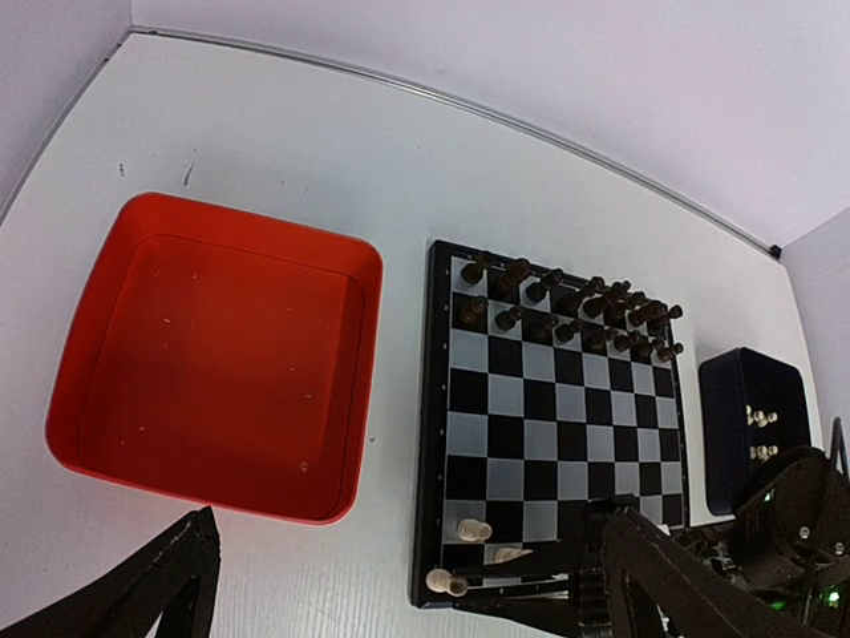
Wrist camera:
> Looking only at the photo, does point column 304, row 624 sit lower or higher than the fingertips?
Point column 304, row 624 is lower in the photo.
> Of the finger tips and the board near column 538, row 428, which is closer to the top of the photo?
The board near column 538, row 428 is closer to the top edge than the finger tips.
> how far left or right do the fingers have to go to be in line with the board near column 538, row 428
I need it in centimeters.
The side offset from the fingertips to the board works out to 9.8 centimetres right.
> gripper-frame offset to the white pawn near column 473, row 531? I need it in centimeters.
In the end effector's own frame, reaching the white pawn near column 473, row 531 takes a move of 4.1 centimetres right, 16.8 centimetres down and 12.9 centimetres forward.
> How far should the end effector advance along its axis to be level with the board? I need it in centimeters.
The remaining forward travel before the fingers are even with the board is 20.3 centimetres.
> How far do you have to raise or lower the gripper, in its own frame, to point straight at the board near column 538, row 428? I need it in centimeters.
The up/down move of the end effector in its own frame that lines it up with the board near column 538, row 428 is 13.9 centimetres down.
